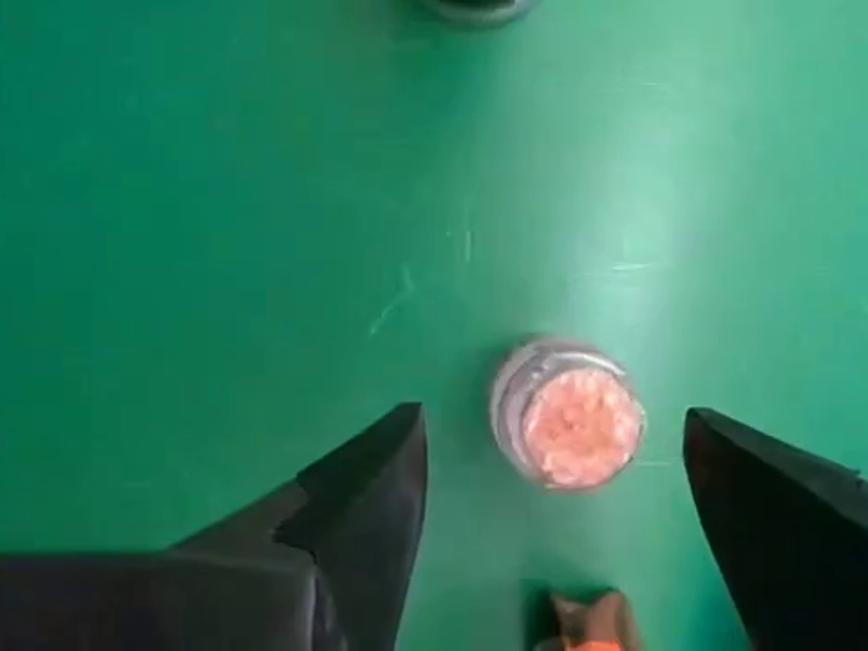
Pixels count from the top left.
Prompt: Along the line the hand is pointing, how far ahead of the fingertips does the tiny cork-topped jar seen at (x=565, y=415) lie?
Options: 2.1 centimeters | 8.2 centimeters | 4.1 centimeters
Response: 4.1 centimeters

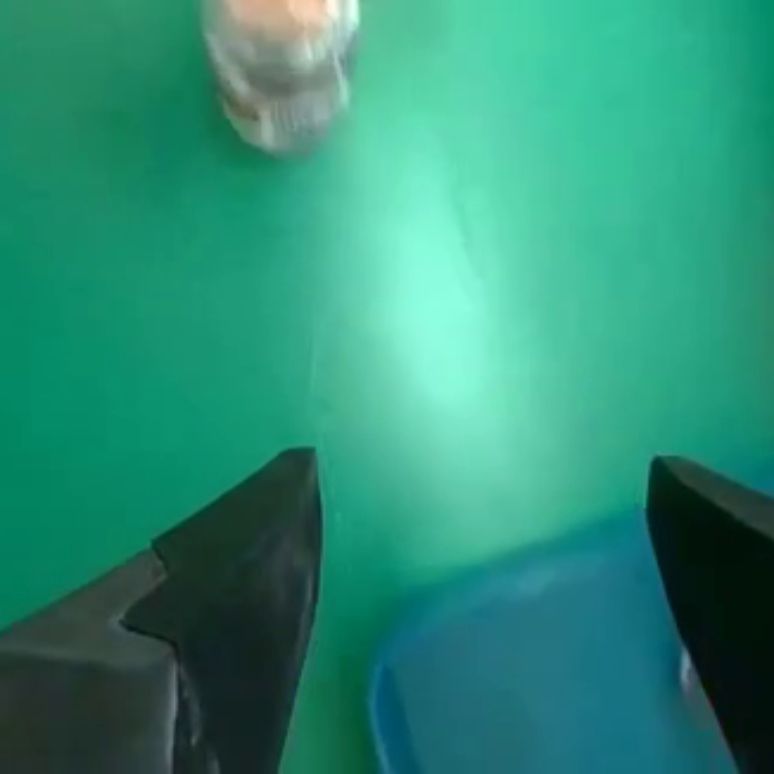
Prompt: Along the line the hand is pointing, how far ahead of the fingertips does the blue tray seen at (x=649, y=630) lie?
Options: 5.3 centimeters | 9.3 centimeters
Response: 9.3 centimeters

